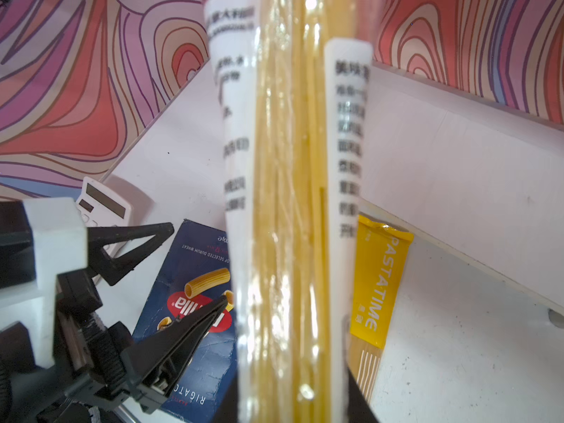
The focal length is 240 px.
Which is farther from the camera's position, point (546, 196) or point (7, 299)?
point (546, 196)

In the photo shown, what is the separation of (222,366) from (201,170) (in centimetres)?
31.2

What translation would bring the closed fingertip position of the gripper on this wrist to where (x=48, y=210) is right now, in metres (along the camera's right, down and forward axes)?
(-0.121, -0.051, 0.030)

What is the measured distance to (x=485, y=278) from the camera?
0.34m

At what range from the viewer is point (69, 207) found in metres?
0.13

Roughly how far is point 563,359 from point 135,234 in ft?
1.74

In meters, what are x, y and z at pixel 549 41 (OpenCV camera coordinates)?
(0.425, -0.252, 0.364)

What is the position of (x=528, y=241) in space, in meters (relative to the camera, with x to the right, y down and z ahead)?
(0.309, 0.035, 0.289)

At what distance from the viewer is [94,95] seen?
17.84 inches

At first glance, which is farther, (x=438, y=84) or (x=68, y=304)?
(x=438, y=84)

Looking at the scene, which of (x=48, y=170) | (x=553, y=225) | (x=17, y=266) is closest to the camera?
(x=17, y=266)

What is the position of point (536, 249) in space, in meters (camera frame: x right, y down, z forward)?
(0.315, 0.043, 0.285)

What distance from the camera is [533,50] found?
1.250ft

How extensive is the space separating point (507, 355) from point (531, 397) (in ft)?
0.15

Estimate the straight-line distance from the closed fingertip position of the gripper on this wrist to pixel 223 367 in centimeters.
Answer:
22.4

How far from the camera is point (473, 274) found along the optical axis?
341 mm

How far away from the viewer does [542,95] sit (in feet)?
1.37

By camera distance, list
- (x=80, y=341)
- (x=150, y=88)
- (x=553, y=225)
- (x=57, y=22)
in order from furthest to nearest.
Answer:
1. (x=150, y=88)
2. (x=57, y=22)
3. (x=553, y=225)
4. (x=80, y=341)

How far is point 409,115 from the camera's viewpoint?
37.2 cm

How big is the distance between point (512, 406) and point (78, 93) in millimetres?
788

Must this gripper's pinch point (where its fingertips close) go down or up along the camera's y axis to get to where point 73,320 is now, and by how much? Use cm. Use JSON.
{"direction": "down", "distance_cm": 2.1}

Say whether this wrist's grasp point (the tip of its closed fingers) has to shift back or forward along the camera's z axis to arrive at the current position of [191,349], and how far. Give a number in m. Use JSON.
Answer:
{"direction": "forward", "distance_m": 0.095}

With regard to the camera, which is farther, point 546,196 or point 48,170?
point 48,170

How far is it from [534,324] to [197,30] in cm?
81.4

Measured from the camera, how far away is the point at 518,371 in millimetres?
297

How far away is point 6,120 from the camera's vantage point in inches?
14.63

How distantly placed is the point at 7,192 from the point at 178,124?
0.30 metres
